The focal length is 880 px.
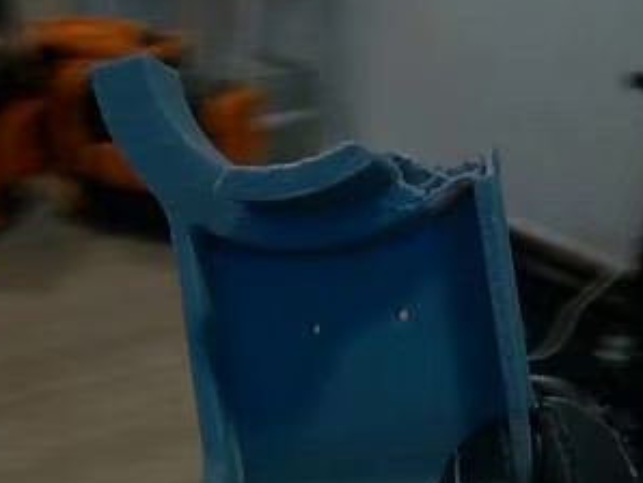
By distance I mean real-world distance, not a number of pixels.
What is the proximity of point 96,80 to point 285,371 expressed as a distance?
0.183 feet

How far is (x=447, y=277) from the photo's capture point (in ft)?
0.410

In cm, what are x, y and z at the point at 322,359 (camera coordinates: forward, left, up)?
(13.4, 0.0, -1.8)

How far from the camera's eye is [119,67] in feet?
0.485

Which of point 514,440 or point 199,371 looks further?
point 199,371

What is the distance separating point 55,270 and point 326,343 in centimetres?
34.6

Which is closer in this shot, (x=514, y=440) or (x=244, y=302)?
(x=514, y=440)

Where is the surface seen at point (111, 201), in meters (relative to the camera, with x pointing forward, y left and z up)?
(0.487, 0.109, 0.020)

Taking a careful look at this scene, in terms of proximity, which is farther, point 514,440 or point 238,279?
point 238,279

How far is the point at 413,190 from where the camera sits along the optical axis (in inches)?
4.89

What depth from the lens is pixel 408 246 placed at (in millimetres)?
128

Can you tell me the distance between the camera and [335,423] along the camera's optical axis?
13.3 centimetres

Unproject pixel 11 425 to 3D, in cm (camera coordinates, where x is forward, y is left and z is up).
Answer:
(34.3, 11.4, -6.9)

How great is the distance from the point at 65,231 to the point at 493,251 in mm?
408

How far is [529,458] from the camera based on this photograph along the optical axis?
0.094 metres

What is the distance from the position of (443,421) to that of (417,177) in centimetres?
3.5

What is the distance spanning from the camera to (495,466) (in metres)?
0.089

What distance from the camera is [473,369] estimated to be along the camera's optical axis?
0.402ft

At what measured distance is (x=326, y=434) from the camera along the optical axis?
0.438ft

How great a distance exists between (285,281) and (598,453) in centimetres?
6.2

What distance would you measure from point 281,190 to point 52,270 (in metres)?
0.350
